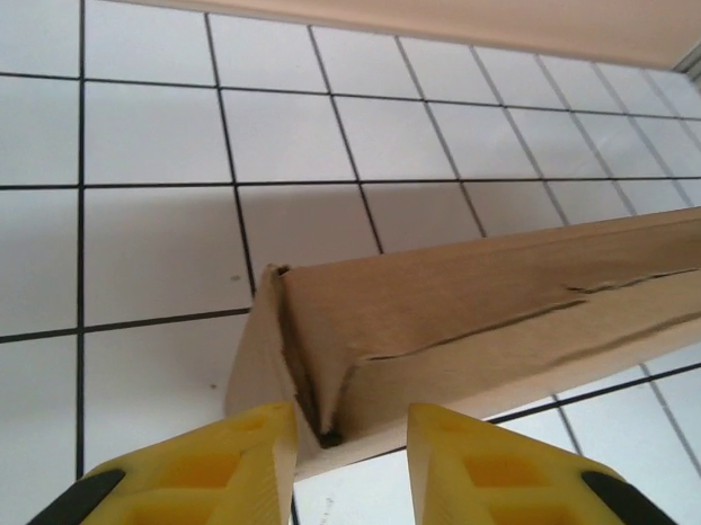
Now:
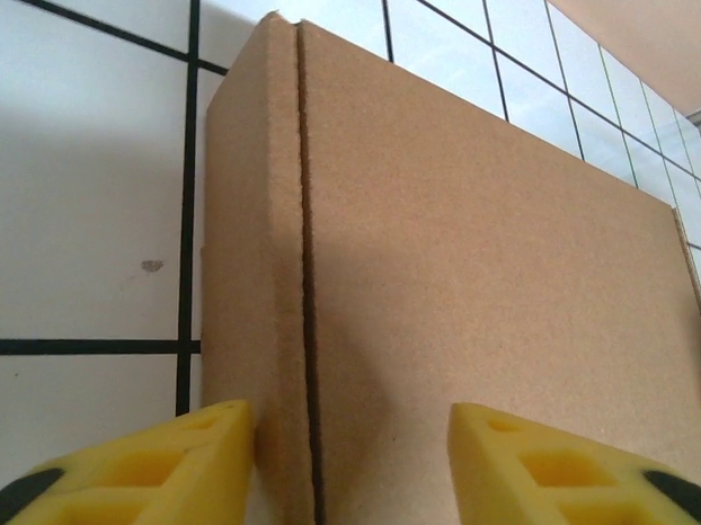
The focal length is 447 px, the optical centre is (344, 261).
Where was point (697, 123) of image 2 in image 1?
[685, 69]
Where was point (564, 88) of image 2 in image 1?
[498, 103]
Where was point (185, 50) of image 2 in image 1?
[230, 180]
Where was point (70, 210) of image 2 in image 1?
[198, 262]
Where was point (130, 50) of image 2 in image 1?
[206, 190]
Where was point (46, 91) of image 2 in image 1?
[179, 219]
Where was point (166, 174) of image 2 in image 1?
[233, 238]
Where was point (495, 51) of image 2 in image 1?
[426, 103]
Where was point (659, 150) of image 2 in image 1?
[624, 111]
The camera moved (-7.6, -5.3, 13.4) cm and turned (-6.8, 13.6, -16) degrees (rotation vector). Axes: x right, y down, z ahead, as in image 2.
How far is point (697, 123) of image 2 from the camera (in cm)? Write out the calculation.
In image 1: (685, 69)
Lens distortion: small
With the camera's turn undone = (685, 69) rotated by (6.8, -13.6, 16) degrees = (592, 117)
Parallax in x = 592 - 697 = -105 px
Pixels from centre = 592 - 344 = 248 px
Depth = (focal length · move right - pixels from centre · move ahead) / parallax = (447 · (-7.6) - 248 · 13.4) / (-105) = (-3397.2 - 3323.2) / (-105) = -6720.4 / (-105) = 64.0 cm
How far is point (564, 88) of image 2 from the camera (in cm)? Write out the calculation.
In image 1: (498, 103)
Lens distortion: small
With the camera's turn undone = (498, 103) rotated by (6.8, -13.6, 16) degrees = (435, 87)
Parallax in x = 435 - 564 = -129 px
Pixels from centre = 435 - 344 = 91 px
Depth = (focal length · move right - pixels from centre · move ahead) / parallax = (447 · (-7.6) - 91 · 13.4) / (-129) = (-3397.2 - 1219.4) / (-129) = -4616.6 / (-129) = 35.8 cm
